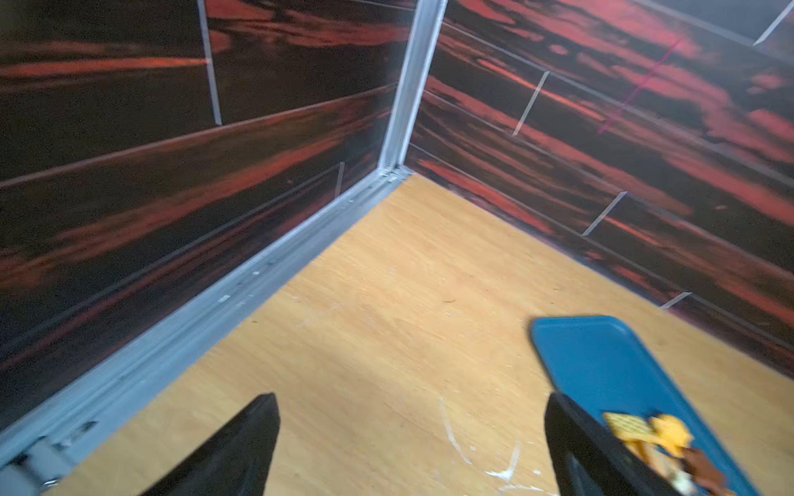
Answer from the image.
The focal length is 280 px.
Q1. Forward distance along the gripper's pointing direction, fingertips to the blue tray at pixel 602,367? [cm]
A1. Around 23.3 cm forward.

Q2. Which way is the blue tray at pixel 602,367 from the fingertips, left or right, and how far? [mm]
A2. 290 mm right or so.

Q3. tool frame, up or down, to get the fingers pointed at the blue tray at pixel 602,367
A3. You'd move down.

